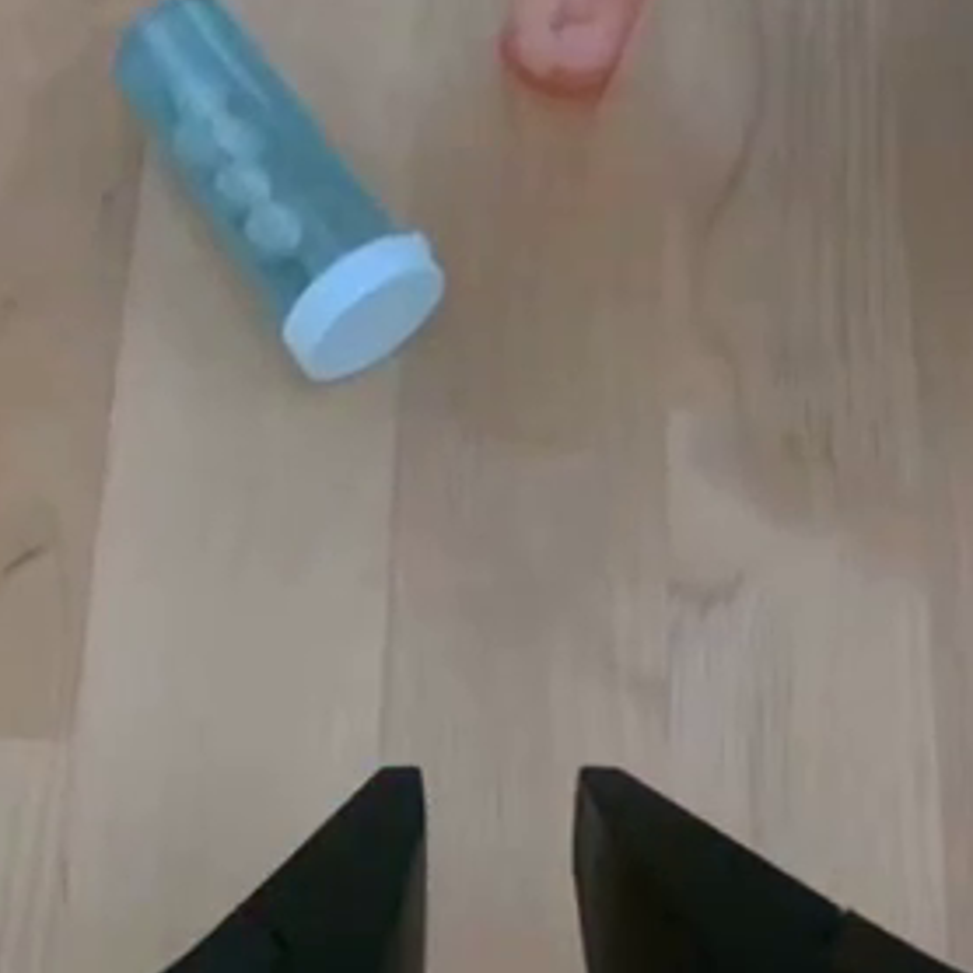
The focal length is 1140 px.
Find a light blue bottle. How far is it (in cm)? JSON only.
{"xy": [348, 274], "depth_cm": 16.7}
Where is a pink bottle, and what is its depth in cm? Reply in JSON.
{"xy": [565, 61], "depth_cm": 21.0}
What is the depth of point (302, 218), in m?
0.174
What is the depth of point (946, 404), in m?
0.204
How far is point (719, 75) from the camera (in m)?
0.215
